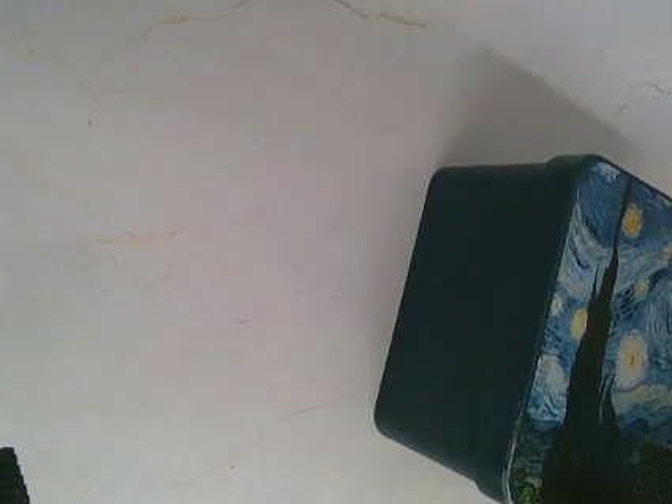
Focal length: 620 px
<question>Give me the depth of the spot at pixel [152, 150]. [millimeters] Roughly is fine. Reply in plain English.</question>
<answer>Depth: 206 mm.</answer>
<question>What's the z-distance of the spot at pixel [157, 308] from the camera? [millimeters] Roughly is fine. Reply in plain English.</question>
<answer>Estimated at 211 mm.</answer>
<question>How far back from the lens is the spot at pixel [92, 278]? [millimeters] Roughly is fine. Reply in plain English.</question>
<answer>The spot at pixel [92, 278] sits about 198 mm away.</answer>
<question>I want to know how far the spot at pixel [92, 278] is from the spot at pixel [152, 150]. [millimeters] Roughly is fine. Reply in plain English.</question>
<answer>Straight line: 47 mm.</answer>
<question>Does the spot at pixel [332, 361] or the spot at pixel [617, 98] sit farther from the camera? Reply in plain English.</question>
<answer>The spot at pixel [617, 98] lies farther out.</answer>
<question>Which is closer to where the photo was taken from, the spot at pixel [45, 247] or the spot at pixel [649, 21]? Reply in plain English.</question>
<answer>That's the spot at pixel [45, 247].</answer>
